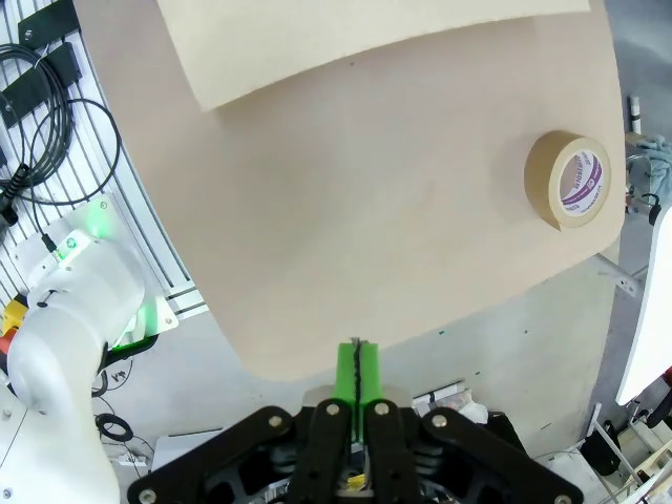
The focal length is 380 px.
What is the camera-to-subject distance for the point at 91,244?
0.461 m

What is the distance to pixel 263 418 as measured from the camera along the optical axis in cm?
10.1

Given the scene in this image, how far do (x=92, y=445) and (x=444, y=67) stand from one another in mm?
537

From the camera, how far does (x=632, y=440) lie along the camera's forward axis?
2.517m

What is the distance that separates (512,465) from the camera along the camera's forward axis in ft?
0.248

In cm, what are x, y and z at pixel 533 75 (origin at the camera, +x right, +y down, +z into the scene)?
(22.6, -21.1, 34.8)

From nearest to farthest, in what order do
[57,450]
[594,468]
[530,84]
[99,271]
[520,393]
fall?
[57,450], [530,84], [99,271], [520,393], [594,468]

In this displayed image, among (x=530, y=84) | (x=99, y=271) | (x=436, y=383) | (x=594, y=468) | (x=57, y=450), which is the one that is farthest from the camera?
(x=594, y=468)

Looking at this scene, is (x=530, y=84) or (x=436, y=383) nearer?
(x=530, y=84)

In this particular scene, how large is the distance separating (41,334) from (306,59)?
0.367 m

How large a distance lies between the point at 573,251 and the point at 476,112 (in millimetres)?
264

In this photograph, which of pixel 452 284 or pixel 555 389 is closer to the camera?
pixel 452 284

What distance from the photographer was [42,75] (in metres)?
0.351

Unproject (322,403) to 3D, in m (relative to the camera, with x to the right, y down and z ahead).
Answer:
(-0.004, 0.043, 0.108)

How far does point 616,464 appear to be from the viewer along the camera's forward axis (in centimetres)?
225.9

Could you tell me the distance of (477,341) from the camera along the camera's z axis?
5.950 ft

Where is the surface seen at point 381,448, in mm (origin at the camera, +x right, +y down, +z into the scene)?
(12, 47, 86)

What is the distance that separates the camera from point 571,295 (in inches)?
71.43

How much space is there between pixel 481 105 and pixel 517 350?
1904 mm

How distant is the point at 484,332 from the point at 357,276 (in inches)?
62.91

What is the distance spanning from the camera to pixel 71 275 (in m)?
0.396

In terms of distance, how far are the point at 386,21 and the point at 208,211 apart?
24.5 centimetres

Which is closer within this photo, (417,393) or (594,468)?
(417,393)
